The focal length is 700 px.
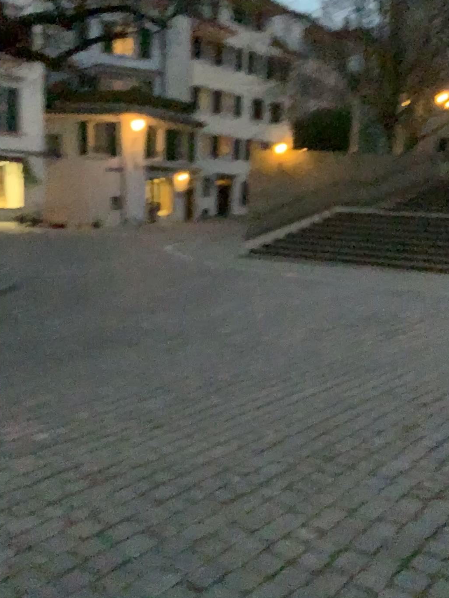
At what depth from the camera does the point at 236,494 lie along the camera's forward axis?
331 cm

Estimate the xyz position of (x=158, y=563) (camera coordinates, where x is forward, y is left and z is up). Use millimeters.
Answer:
(2632, 252, -1003)

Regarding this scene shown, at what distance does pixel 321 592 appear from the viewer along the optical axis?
2436 mm

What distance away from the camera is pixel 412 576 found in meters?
2.56

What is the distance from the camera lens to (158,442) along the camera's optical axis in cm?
405

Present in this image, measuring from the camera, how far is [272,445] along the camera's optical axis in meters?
4.03

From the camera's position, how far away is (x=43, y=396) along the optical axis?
4.92 metres

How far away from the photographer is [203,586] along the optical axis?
8.12 feet

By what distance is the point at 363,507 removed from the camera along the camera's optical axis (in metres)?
3.17

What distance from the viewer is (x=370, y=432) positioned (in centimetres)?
430

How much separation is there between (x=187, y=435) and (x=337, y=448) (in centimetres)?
90

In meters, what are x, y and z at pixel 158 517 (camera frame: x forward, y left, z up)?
(3.04, 0.29, -0.96)

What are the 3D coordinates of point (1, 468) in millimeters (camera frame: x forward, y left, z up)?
(3581, 1133, -865)
